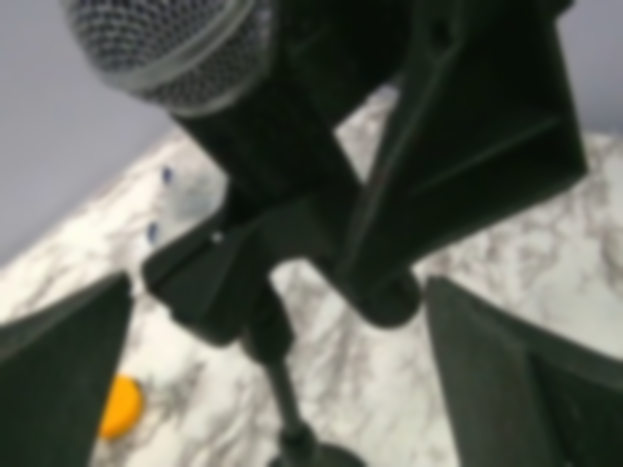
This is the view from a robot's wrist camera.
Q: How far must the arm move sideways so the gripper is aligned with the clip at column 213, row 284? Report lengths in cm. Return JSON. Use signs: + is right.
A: {"right_cm": -2.1}
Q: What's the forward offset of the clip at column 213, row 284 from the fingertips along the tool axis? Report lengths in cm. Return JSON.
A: {"estimate_cm": 0.7}
